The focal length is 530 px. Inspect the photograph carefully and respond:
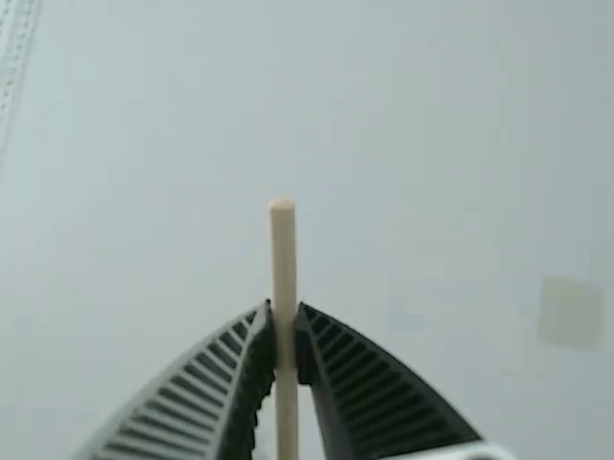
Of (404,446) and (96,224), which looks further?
(96,224)

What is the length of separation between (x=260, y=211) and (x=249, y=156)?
1.86 inches

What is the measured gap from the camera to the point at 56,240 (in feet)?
1.398

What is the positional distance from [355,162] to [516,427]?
0.823 feet

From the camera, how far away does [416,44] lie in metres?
0.458

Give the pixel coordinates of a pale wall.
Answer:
(449, 117)

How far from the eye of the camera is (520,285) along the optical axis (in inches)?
17.13

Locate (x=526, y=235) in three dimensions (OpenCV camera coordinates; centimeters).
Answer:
(18.5, 0.5, 44.2)

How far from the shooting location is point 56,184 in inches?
17.15

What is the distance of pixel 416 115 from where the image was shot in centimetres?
44.7

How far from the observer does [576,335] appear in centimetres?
43.1

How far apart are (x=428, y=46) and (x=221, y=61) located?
180 mm

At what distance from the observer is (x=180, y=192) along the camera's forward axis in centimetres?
43.7

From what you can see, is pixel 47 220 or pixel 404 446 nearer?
pixel 404 446

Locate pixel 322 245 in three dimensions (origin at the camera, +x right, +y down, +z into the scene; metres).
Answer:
(0.012, 0.012, 0.430)

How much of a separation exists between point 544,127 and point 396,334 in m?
0.220

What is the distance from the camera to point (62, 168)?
1.438 ft

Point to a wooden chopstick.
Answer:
[283,292]
